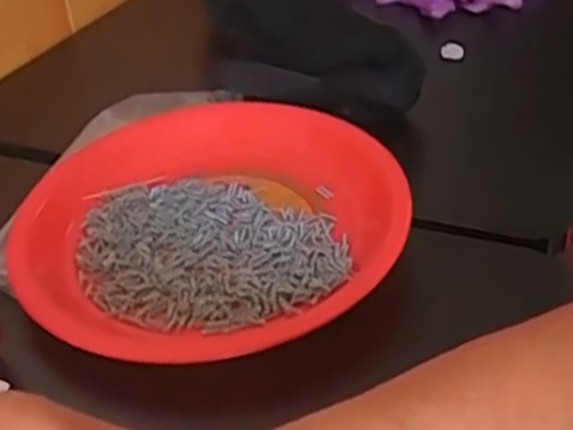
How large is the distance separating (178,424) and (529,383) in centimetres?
20.2

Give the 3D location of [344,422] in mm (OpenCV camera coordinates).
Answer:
(18, 66, 251)

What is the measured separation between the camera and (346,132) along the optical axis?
0.508 metres

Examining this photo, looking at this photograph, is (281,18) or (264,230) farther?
(281,18)

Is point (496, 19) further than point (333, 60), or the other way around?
point (496, 19)

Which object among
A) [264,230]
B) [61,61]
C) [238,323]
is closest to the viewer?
[238,323]

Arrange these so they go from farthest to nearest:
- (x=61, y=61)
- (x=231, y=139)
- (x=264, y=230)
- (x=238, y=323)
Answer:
(x=61, y=61) > (x=231, y=139) > (x=264, y=230) > (x=238, y=323)

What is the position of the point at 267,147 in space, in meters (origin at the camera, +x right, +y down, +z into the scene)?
(-0.013, -0.046, 0.533)

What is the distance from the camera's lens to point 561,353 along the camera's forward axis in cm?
30.6

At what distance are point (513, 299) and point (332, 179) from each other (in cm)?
13.6

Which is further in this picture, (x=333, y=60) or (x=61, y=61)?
(x=61, y=61)

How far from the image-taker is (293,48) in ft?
1.922

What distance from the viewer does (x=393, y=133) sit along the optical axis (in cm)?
63.3

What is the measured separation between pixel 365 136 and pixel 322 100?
100 mm

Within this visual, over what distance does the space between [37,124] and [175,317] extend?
453 millimetres

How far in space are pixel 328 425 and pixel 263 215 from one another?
0.796 feet

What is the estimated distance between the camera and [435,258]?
1.593 feet

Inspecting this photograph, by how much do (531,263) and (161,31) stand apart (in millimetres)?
456

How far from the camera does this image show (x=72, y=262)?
46.5 centimetres

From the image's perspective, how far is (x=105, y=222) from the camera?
48.7 centimetres

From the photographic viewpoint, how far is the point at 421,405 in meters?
0.264

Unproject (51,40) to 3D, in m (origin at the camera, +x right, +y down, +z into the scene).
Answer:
(-0.224, -0.167, 0.759)

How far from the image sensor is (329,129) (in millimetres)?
519
